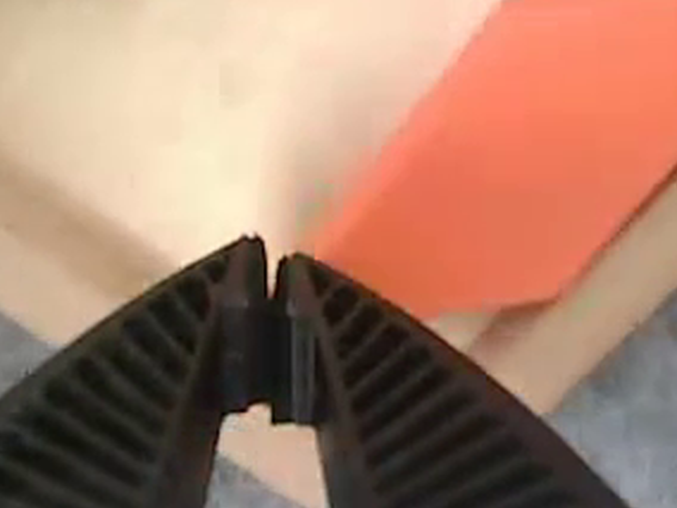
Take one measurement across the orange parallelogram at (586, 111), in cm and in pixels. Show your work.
True span ≈ 2.7 cm
Edges: (485, 21), (663, 180)
Apparent span = √((663 − 485)² + (180 − 21)²) = 239 px
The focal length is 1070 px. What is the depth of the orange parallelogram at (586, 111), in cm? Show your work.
Distance = focal length × true span / apparent span = 1070 × 2.7 / 239 = 12.1 cm
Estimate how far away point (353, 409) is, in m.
0.102
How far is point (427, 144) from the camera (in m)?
0.121
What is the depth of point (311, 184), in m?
0.129
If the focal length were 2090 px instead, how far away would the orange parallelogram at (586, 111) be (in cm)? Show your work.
Distance = focal length × true span / apparent span = 2090 × 2.7 / 239 = 23.6 cm
